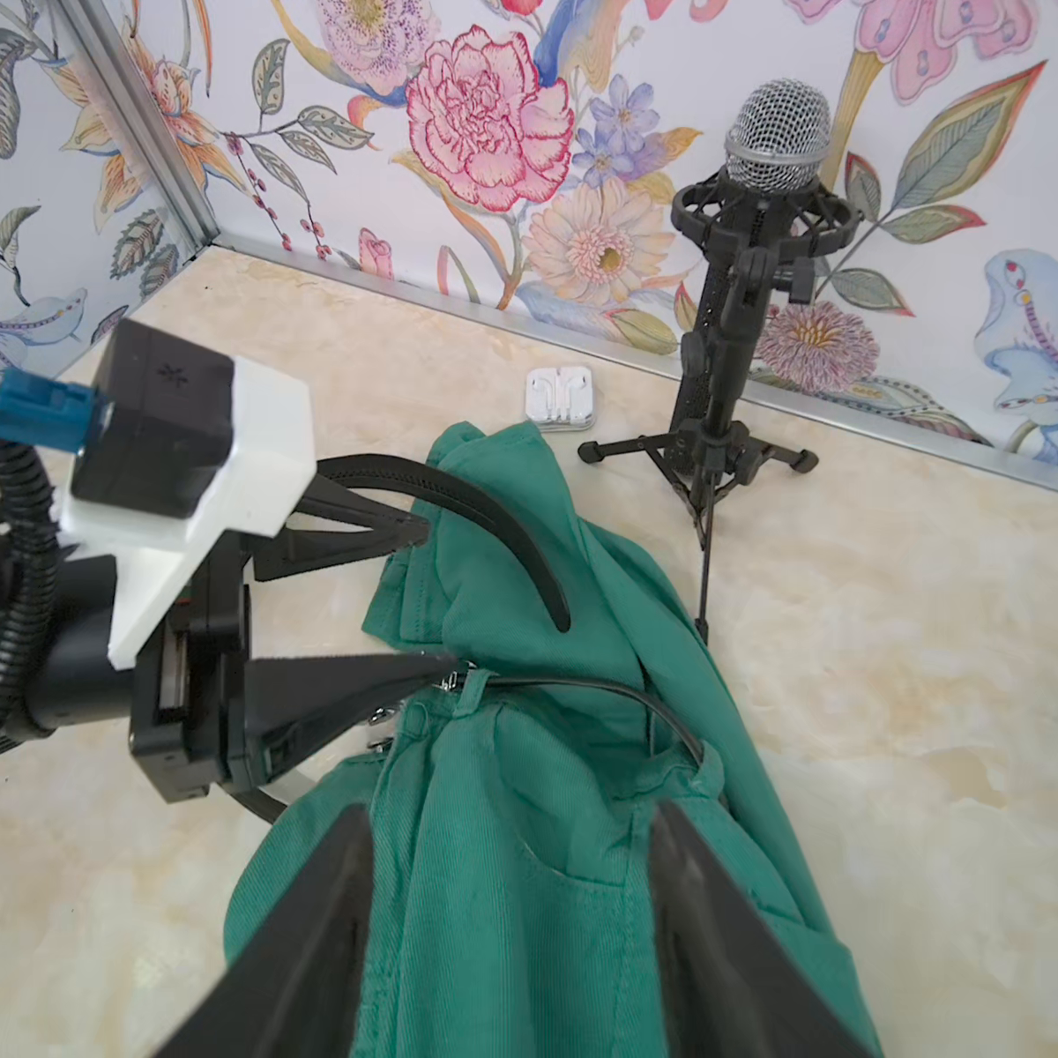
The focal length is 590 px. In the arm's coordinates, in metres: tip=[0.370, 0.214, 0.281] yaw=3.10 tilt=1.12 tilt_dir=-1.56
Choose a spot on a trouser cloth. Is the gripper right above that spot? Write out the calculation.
Trouser cloth: at (507, 870)
Going straight down, the gripper lands at: (559, 936)
Gap right in the image ≈ -0.020 m
Gap up in the image ≈ 0.019 m
Image right, in the arm's axes = (cos(yaw), sin(yaw)) = (cos(3.10), sin(3.10)) = (-0.999, 0.042)
Image up, in the arm's axes = (-sin(yaw), cos(yaw)) = (-0.042, -0.999)
Move = gap right · image right + gap up · image up = -0.020 · (-0.999, 0.042) + 0.019 · (-0.042, -0.999) = (0.019, -0.020) m
Target = tip + move = (0.370, 0.214) + (0.019, -0.020) = (0.389, 0.194) m
Length of the move = √(0.019² + (-0.020)²) = 0.028 m
Lined up (within 0.02 m)? 0.028 ≥ 0.02, so no
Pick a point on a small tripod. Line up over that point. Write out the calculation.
Small tripod: at (736, 350)
Going straight down, the gripper lands at: (559, 936)
Gap right in the image ≈ 0.103 m
Gap up in the image ≈ 0.223 m
Image right, in the arm's axes = (cos(yaw), sin(yaw)) = (cos(3.10), sin(3.10)) = (-0.999, 0.042)
Image up, in the arm's axes = (-sin(yaw), cos(yaw)) = (-0.042, -0.999)
Move = gap right · image right + gap up · image up = 0.103 · (-0.999, 0.042) + 0.223 · (-0.042, -0.999) = (-0.112, -0.218) m
Target = tip + move = (0.370, 0.214) + (-0.112, -0.218) = (0.258, -0.004) m
Length of the move = √((-0.112)² + (-0.218)²) = 0.245 m
Lined up already (within 0.02 m)? 0.245 ≥ 0.02, so no
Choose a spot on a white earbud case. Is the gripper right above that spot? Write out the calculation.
White earbud case: at (560, 398)
Going straight down, the gripper lands at: (559, 936)
Gap right in the image ≈ 0.014 m
Gap up in the image ≈ 0.349 m
Image right, in the arm's axes = (cos(yaw), sin(yaw)) = (cos(3.10), sin(3.10)) = (-0.999, 0.042)
Image up, in the arm's axes = (-sin(yaw), cos(yaw)) = (-0.042, -0.999)
Move = gap right · image right + gap up · image up = 0.014 · (-0.999, 0.042) + 0.349 · (-0.042, -0.999) = (-0.029, -0.348) m
Target = tip + move = (0.370, 0.214) + (-0.029, -0.348) = (0.341, -0.134) m
Length of the move = √((-0.029)² + (-0.348)²) = 0.349 m
Lined up (within 0.02 m)? 0.349 ≥ 0.02, so no
